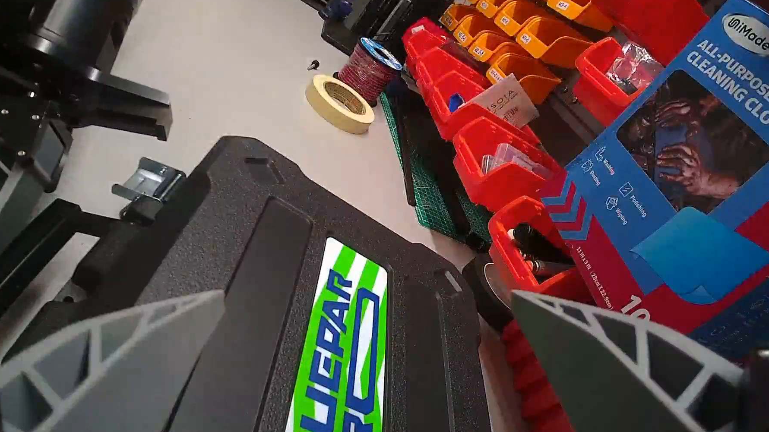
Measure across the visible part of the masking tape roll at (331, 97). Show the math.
Physical span ≈ 11.2 cm
Edge pixels: (308, 84), (370, 124)
Apparent span = sqrt((370 - 308)^2 + (124 - 84)^2) = 74 px
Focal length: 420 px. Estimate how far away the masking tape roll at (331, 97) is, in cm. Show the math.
Distance = focal length * physical span / apparent span = 420 * 11.2 / 74 = 63.6 cm
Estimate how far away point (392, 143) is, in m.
0.712
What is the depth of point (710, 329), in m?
0.243
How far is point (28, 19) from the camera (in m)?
0.162
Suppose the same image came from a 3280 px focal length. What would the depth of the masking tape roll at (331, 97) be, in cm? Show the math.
Distance = focal length * physical span / apparent span = 3280 * 11.2 / 74 = 496.4 cm
